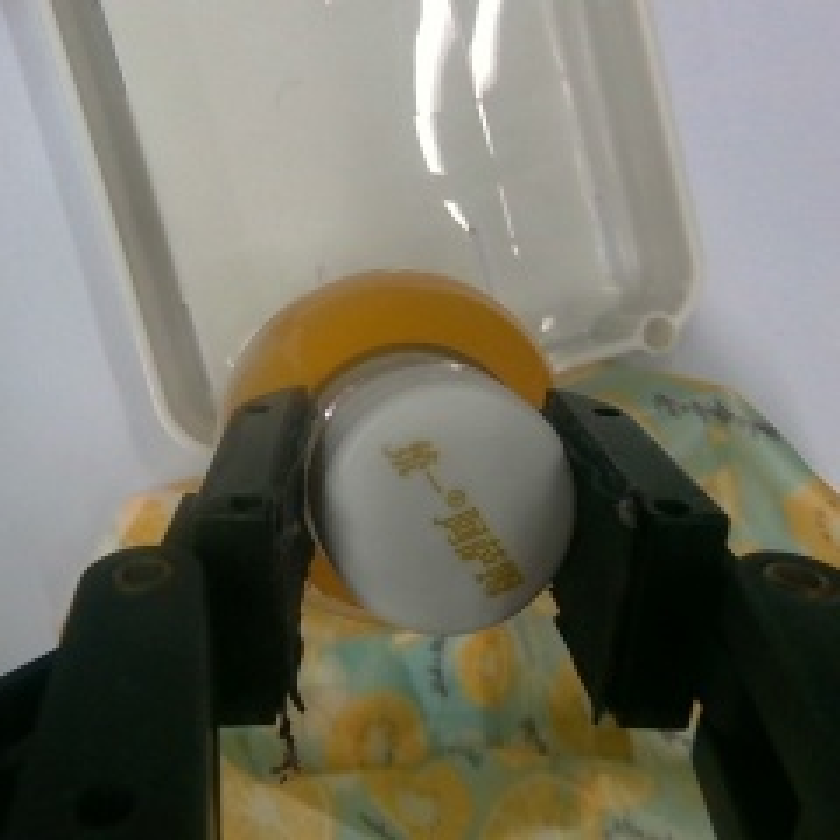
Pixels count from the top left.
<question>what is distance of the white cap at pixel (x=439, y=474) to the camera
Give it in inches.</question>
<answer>around 3.5 inches</answer>
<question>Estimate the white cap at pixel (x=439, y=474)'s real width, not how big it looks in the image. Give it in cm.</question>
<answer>around 3.1 centimeters</answer>
